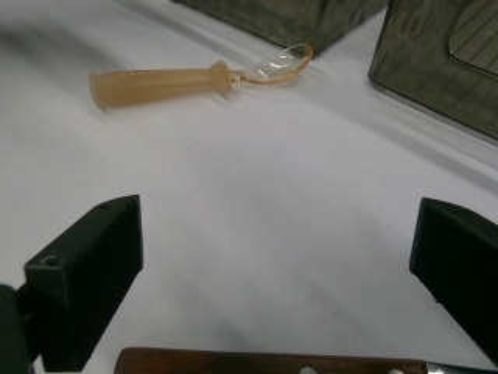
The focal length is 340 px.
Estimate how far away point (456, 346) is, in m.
0.12
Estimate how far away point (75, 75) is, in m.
0.22
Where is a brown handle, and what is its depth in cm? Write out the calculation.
Position in the image: (122, 89)
Endpoints: (92, 92), (229, 75)
Size in the image = sqrt((229 - 92)^2 + (92 - 75)^2) = 138 px
Real size ≈ 7.9 cm
Depth = focal length * real size / size in the image = 340 * 7.9 / 138 = 19.5 cm
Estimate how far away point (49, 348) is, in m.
0.06
